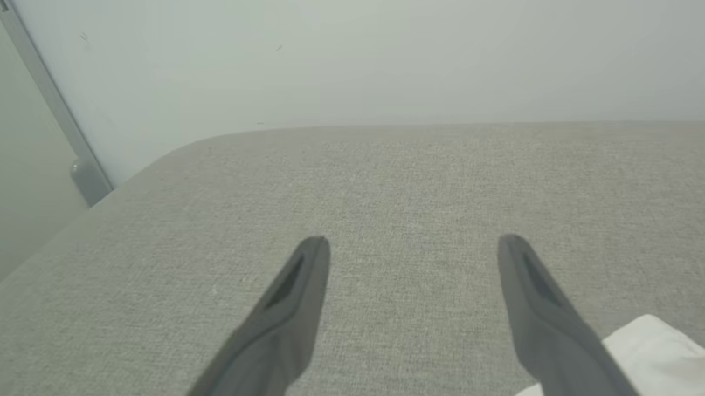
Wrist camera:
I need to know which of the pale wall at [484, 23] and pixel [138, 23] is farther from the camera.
Pixel [138, 23] is the farther one.

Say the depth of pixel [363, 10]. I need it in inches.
Roughly 22.1 in from the viewpoint.

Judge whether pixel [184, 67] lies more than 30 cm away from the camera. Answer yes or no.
yes

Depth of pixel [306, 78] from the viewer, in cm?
Close to 63.8 cm.

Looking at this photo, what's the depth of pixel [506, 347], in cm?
Depth: 18.9 cm.

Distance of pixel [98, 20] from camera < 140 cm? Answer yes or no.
yes

